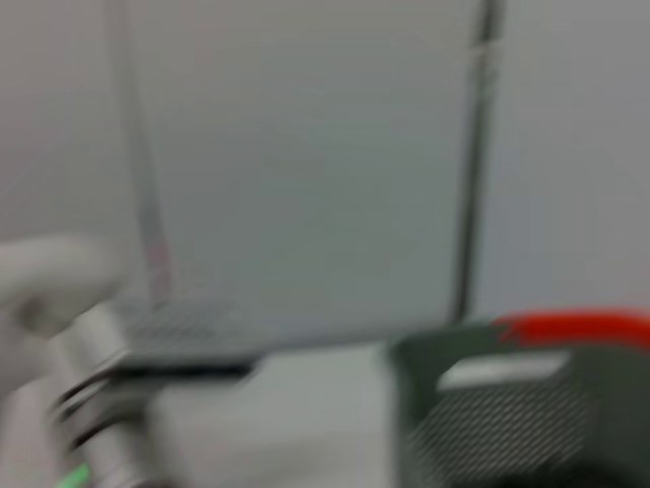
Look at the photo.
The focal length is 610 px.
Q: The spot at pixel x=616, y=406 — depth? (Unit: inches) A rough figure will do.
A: The spot at pixel x=616, y=406 sits about 22 inches away.
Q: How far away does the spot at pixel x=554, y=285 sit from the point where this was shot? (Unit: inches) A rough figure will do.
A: 33 inches from the camera.
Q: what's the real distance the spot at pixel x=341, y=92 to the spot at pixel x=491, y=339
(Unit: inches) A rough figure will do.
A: Close to 13 inches.
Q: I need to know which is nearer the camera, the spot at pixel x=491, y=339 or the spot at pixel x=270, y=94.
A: Looks like the spot at pixel x=491, y=339.
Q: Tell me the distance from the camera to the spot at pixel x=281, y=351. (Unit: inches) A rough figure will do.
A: That's 30 inches.
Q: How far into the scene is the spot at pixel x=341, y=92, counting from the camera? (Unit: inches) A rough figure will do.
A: About 27 inches from the camera.
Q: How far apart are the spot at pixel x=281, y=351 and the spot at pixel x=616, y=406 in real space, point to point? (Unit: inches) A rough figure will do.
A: 15 inches or so.
